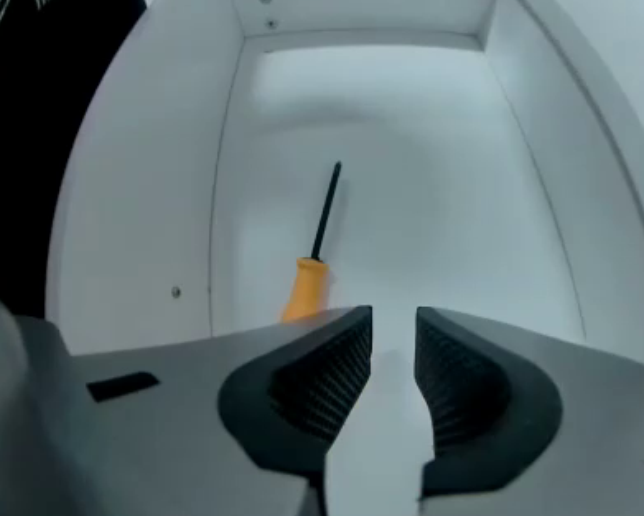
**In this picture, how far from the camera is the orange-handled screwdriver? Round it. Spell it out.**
Eighteen centimetres.

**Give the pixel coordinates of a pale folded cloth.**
Not visible.

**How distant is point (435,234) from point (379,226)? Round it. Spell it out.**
Four centimetres.

